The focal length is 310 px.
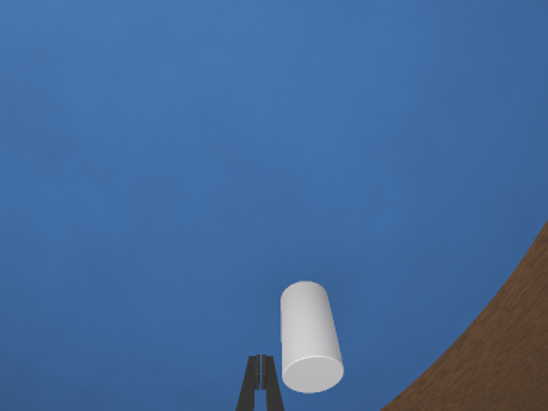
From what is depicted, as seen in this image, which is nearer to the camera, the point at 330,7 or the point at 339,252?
the point at 330,7

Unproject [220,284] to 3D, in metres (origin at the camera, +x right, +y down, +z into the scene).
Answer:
(-0.036, 0.052, 0.197)

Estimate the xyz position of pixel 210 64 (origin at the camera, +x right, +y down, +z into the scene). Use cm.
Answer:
(-3.3, -7.6, 14.9)

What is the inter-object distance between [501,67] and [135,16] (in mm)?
221

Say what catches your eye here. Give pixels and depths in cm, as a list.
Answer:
- cylinder [308, 339]: 14.5 cm

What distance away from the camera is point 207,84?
6.03 inches

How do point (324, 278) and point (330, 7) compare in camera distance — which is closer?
point (330, 7)

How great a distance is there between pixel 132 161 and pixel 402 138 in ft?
0.52

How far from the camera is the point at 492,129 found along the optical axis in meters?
0.16

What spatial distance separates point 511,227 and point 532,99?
9.6 centimetres

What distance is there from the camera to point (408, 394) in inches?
61.96

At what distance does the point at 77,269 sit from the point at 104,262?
0.03 meters

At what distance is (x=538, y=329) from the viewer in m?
1.43

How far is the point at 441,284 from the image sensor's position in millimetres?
198

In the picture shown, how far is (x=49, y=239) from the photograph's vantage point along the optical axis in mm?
185

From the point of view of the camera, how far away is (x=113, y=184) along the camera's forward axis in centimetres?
17.2

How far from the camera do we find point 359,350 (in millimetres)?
220
